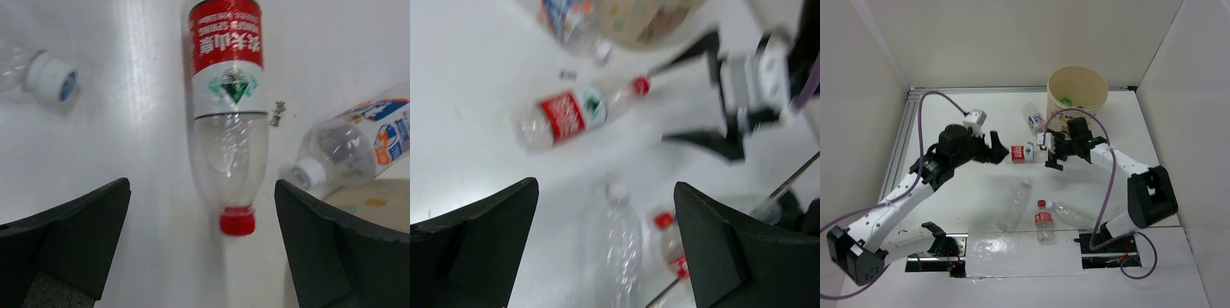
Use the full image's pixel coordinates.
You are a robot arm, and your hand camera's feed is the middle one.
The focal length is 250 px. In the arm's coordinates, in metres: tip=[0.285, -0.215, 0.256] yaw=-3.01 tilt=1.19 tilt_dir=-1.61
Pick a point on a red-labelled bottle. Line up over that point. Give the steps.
Red-labelled bottle: pixel (569, 114)
Going straight down, the gripper lands at: (545, 208)
Offset right in the image ≈ 0.013 m
Offset up in the image ≈ 0.121 m
Image right, in the arm's axes = (cos(yaw), sin(yaw)) = (cos(-3.01), sin(-3.01)) = (-0.991, -0.131)
Image up, in the arm's axes = (-sin(yaw), cos(yaw)) = (0.131, -0.991)
Move = offset right × image right + offset up × image up = 0.013 × (-0.991, -0.131) + 0.121 × (0.131, -0.991) = (0.003, -0.122) m
New position = tip + move = (0.285, -0.215) + (0.003, -0.122) = (0.288, -0.337) m
Length of the move = √(0.003² + (-0.122)²) = 0.122 m
Lined up already (within 0.02 m)? 0.122 ≥ 0.02, so no
